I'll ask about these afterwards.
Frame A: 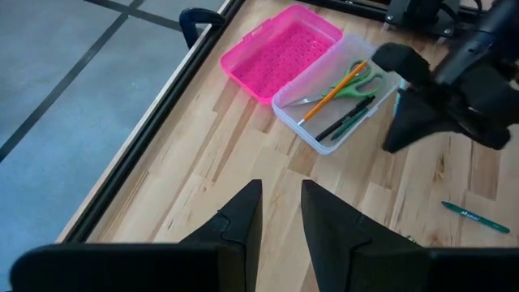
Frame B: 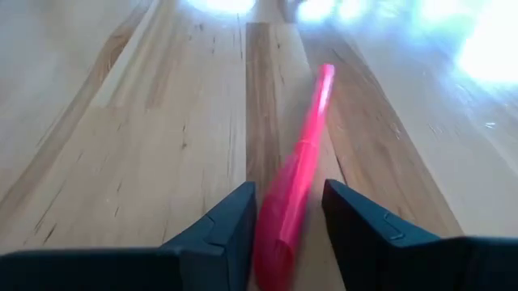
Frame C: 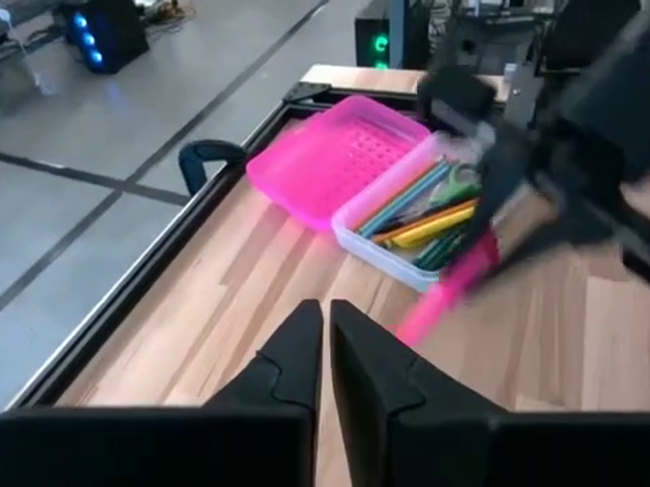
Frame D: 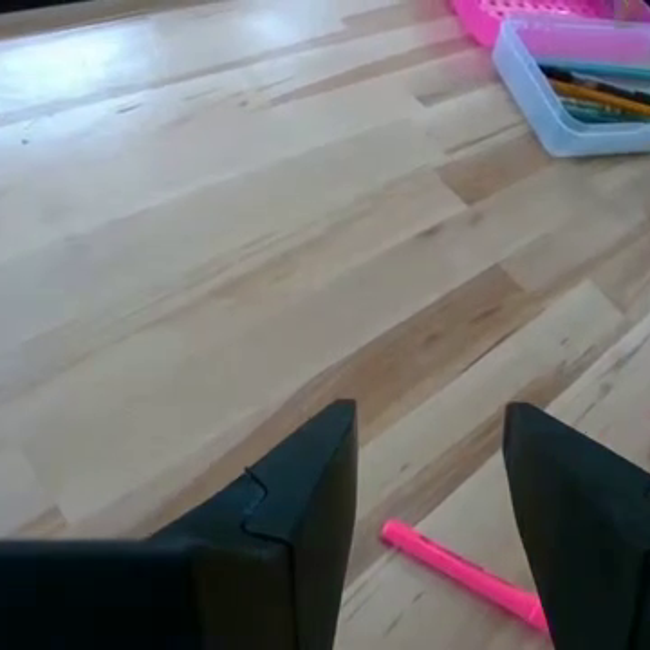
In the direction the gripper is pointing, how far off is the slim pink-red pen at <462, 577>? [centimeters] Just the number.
11.2

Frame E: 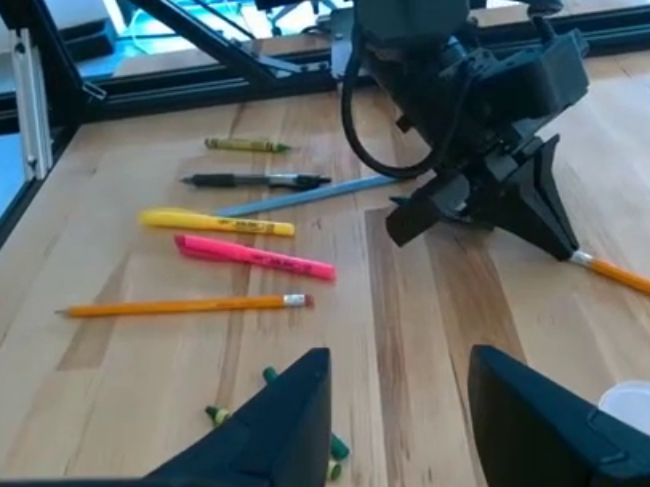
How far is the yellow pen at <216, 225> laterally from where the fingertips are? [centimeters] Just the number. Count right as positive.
-12.0

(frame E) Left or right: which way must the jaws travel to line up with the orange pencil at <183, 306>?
left

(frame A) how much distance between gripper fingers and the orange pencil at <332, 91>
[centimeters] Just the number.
38.8

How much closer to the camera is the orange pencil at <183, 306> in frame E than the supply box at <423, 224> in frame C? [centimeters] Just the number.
8.9

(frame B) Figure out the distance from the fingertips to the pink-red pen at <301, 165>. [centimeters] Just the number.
1.8

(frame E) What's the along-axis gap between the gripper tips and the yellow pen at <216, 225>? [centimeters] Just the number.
31.6

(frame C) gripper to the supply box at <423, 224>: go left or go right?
right

